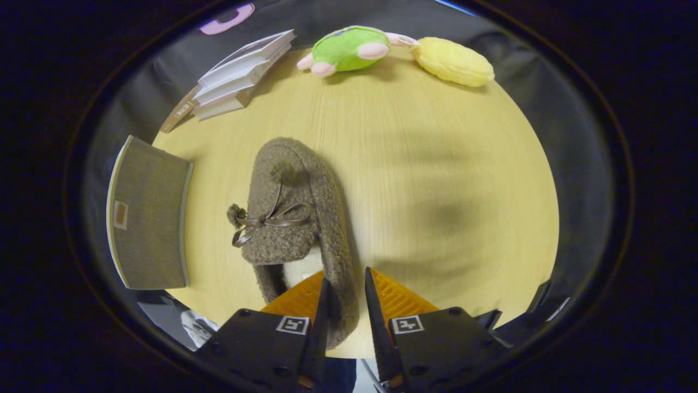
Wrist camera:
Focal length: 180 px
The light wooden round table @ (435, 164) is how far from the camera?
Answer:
7.9 inches.
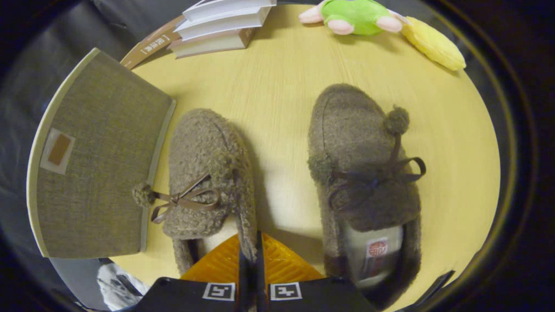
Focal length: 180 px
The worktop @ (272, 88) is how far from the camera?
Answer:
8.7 inches.
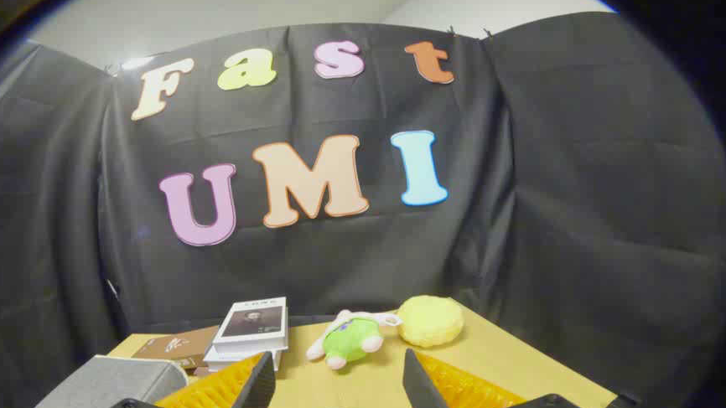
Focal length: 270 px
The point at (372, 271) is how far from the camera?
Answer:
38.6 inches.
